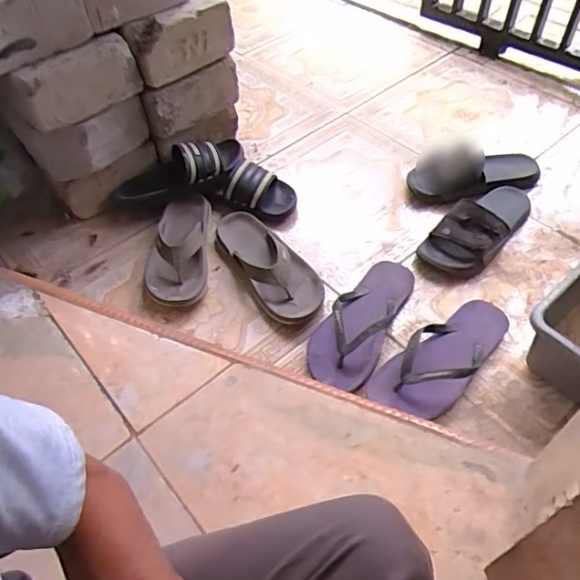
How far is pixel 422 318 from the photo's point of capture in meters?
0.853

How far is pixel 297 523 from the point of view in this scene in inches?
16.97

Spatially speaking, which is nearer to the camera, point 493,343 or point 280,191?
point 493,343

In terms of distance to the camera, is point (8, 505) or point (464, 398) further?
point (464, 398)

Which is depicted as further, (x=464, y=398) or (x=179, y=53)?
(x=179, y=53)

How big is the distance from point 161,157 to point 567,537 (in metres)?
0.944

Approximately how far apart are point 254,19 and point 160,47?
0.930m

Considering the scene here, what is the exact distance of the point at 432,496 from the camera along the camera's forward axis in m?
0.618

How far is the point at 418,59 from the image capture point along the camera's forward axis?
1369mm

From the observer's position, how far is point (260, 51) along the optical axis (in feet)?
4.986

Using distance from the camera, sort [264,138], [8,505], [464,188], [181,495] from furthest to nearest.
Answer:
[264,138] > [464,188] > [181,495] > [8,505]

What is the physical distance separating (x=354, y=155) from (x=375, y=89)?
0.260 meters

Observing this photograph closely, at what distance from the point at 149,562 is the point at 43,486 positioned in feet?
0.337

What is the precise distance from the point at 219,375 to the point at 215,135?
590 millimetres

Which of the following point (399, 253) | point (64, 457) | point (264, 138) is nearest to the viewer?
point (64, 457)

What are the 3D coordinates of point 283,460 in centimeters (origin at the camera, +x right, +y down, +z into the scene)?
(-0.9, 21.4, 65.4)

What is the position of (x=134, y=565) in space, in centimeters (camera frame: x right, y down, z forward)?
(-11.5, 20.4, 38.6)

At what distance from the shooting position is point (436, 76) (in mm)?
1339

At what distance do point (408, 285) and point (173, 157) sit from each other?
53.9cm

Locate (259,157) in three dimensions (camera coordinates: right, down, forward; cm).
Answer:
(-6.9, -30.1, 118.0)

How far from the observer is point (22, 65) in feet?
2.774

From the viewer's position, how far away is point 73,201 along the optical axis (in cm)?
105.1

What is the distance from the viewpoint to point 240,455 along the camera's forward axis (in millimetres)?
660
